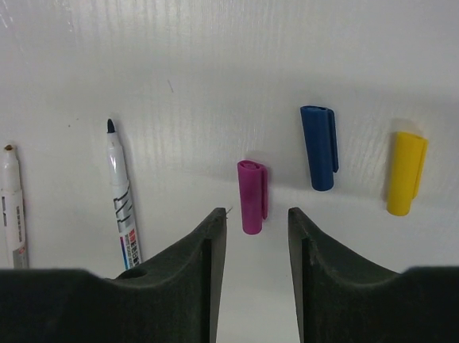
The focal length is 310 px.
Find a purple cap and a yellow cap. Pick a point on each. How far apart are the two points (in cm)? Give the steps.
Purple cap: at (252, 174), depth ≈ 15.4 cm
Yellow cap: at (410, 148), depth ≈ 13.7 cm
Offset in the image plane ≈ 7.1 cm
Depth offset = 15.4 − 13.7 = 1.7 cm
Straight-line distance = √(offset in the image plane² + depth offset²) = √(7.1² + 1.7²) = 7.3 cm
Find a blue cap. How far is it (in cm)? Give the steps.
Location: (318, 120)
Edge pixels: (316, 106), (329, 189)
Size in the image = √((329 − 316)² + (189 − 106)²) = 84 px
Real size ≈ 4.0 cm
Distance from the camera = focal length × real size / size in the image = 310 × 4.0 / 84 = 14.8 cm
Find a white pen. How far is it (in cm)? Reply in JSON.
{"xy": [122, 200], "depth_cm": 17.5}
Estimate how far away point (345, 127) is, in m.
0.144
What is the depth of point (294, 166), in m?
0.157
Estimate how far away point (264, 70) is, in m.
0.137
